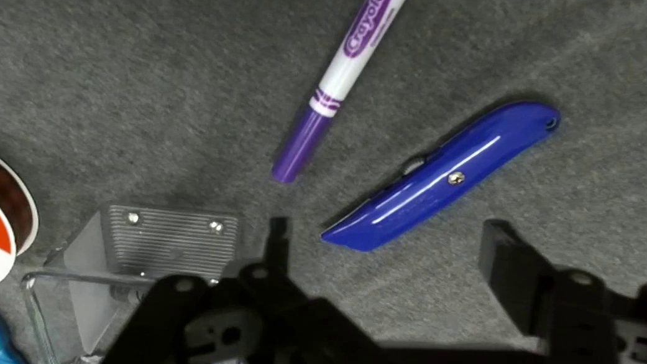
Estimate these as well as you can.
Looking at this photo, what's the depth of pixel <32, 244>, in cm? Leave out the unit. 28.9
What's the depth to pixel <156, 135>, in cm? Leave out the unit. 25.0
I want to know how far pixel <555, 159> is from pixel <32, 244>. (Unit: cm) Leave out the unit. 32.6
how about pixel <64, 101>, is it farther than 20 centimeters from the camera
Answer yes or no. Yes
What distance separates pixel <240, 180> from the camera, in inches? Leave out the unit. 10.5
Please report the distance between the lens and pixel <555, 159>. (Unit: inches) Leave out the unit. 10.3
